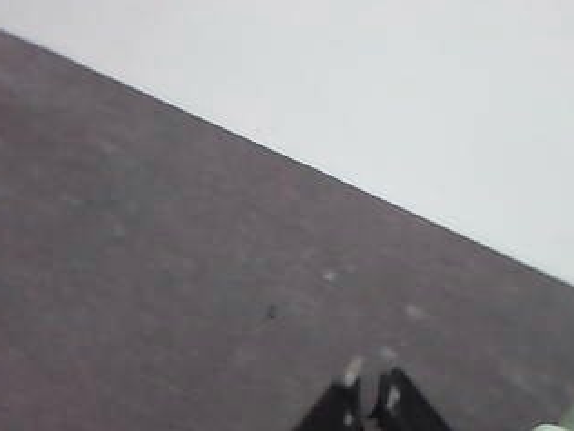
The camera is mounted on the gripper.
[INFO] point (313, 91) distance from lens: 71.0 centimetres
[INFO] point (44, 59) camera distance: 72.2 centimetres
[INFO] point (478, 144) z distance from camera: 71.2 centimetres
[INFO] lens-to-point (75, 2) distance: 71.2 centimetres
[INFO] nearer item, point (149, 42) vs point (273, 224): point (273, 224)
